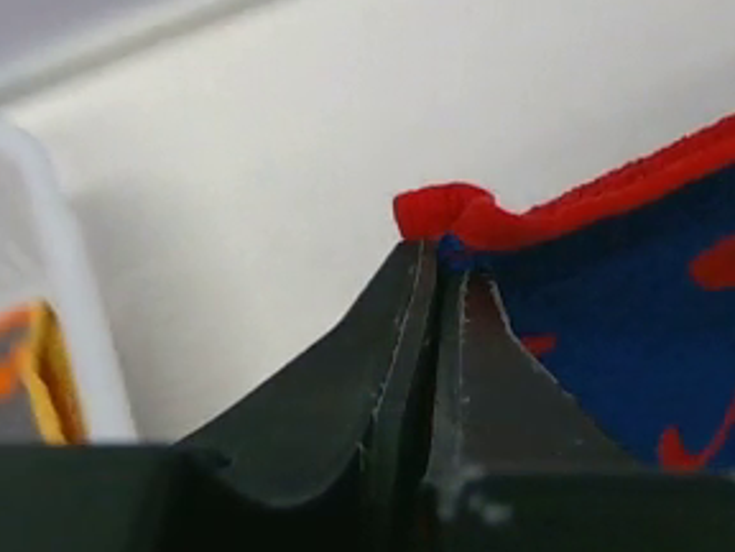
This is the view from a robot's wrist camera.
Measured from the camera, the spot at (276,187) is 0.541 meters away.
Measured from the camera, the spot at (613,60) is 0.527 meters away.
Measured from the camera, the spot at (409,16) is 0.561 meters away.
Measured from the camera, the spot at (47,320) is 0.483 meters away.
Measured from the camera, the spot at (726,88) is 0.509 meters away.
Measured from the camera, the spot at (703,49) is 0.519 meters away.
